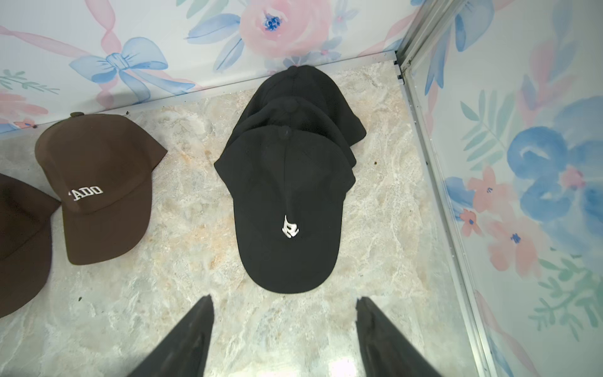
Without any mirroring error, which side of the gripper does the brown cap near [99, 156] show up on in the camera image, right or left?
left

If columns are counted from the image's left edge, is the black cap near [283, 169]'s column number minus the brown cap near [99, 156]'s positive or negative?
positive

